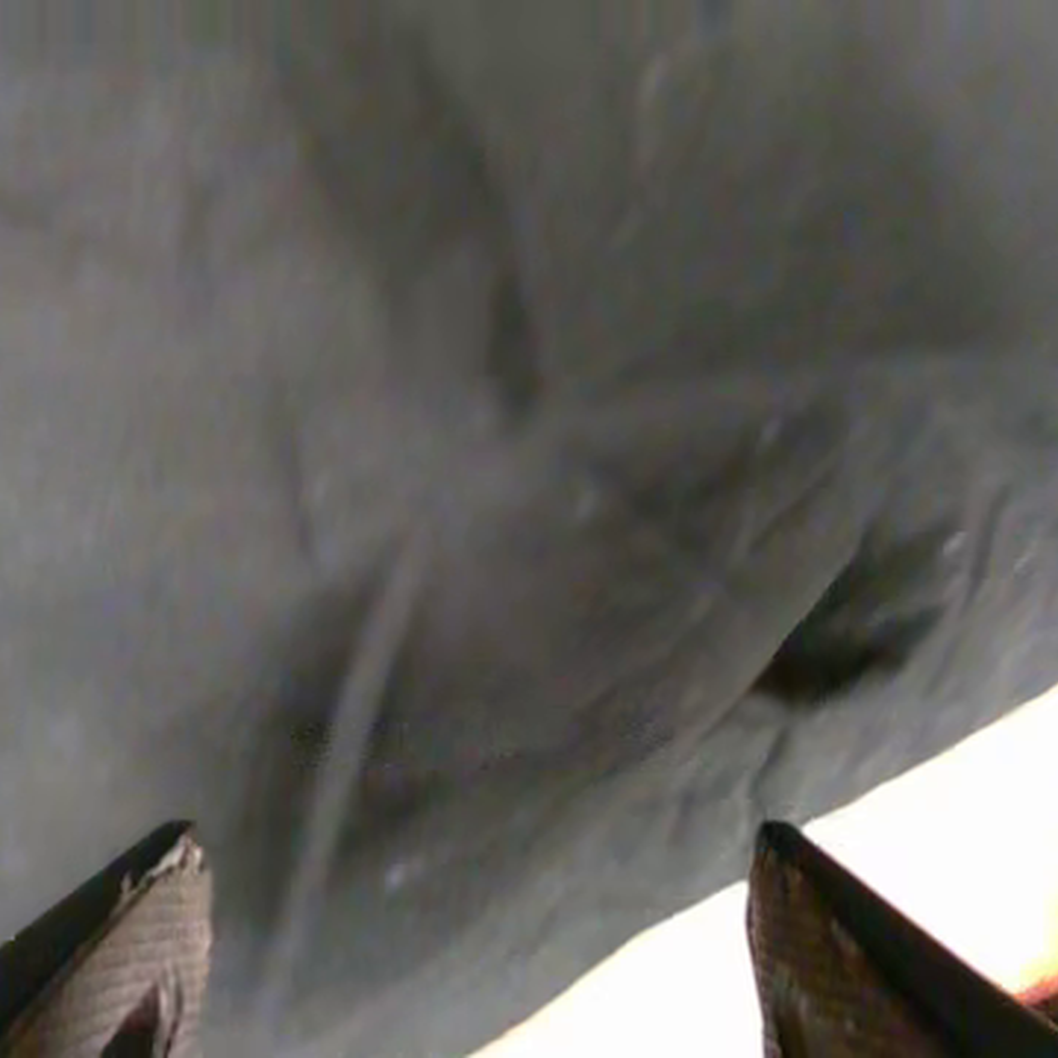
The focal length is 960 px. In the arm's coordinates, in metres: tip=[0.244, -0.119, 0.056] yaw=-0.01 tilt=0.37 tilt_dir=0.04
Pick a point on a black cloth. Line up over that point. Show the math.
Black cloth: pixel (762, 310)
Going straight down, the gripper lands at: (322, 568)
Error right in the picture: about 0.080 m
Error up in the picture: about 0.037 m
Picture right, in the arm's axes = (cos(yaw), sin(yaw)) = (cos(-0.01), sin(-0.01)) = (1.000, -0.010)
Picture up, in the arm's axes = (-sin(yaw), cos(yaw)) = (0.010, 1.000)
Move = error right * picture right + error up * picture up = 0.080 * (1.000, -0.010) + 0.037 * (0.010, 1.000) = (0.080, 0.036) m
Target = tip + move = (0.244, -0.119) + (0.080, 0.036) = (0.324, -0.083) m
Distance to move = sqrt(0.080^2 + 0.036^2) = 0.088 m
Lined up before moving (within 0.02 m)? 0.088 >= 0.02, so no
